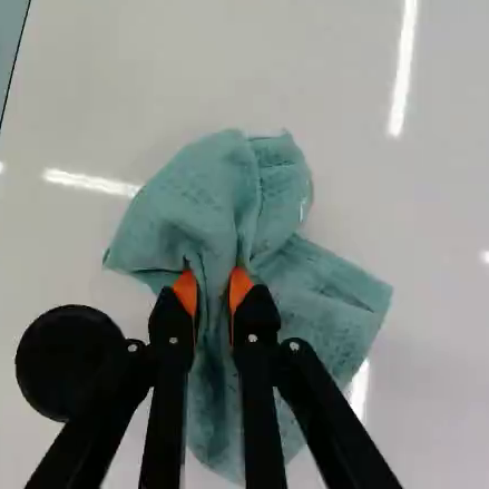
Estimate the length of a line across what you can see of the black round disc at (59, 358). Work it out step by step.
Actual size ≈ 8.8 cm
Endpoints: (27, 400), (97, 310)
Size in the image = √((97 - 27)² + (400 - 310)²) = 114 px
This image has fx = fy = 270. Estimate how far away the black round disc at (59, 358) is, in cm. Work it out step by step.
Depth = focal length × actual size / size in the image = 270 × 8.8 / 114 = 20.8 cm
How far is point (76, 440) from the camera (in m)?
0.087
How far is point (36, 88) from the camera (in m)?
0.226
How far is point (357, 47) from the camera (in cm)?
22.4
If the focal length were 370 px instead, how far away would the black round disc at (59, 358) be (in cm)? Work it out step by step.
Depth = focal length × actual size / size in the image = 370 × 8.8 / 114 = 28.6 cm
